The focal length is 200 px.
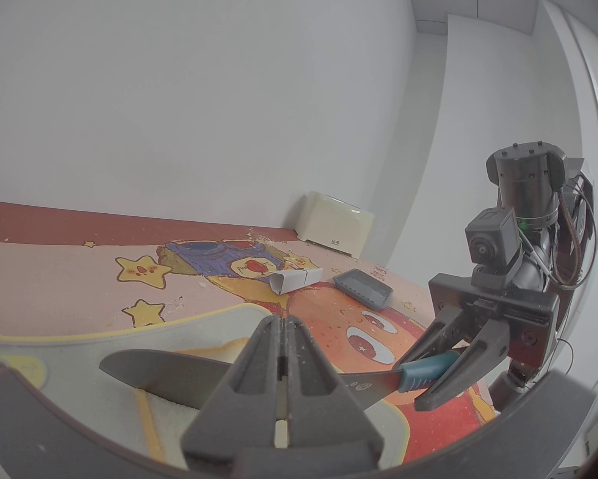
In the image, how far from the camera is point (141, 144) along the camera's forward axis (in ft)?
0.760

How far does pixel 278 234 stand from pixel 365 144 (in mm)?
711

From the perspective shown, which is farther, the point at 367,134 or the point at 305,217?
the point at 367,134

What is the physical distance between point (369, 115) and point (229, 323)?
1.048m

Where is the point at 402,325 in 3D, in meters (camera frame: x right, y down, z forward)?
(0.175, 0.146, 0.308)

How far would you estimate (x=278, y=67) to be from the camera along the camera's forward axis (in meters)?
0.359

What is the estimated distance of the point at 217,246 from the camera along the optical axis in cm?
31.9

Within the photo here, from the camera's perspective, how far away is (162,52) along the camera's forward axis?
0.179m

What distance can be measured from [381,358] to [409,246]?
123.0cm

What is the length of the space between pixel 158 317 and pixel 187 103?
0.333 meters

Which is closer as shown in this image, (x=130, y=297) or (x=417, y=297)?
(x=130, y=297)

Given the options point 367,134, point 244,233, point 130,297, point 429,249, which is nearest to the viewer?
point 130,297

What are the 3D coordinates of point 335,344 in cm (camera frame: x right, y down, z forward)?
(4.0, 11.5, 20.5)

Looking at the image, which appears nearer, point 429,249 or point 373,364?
point 373,364

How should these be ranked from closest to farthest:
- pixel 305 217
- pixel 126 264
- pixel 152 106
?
pixel 126 264 < pixel 152 106 < pixel 305 217

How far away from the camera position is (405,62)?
1059mm

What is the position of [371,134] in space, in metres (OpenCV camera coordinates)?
(0.401, -0.549, 0.948)

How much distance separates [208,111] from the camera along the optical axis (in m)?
0.296

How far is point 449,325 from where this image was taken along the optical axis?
0.116 m

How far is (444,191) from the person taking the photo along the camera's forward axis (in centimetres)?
111.0

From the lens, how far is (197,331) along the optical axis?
0.143 meters

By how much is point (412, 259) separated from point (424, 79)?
4.616ft

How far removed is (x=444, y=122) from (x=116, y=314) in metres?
1.703
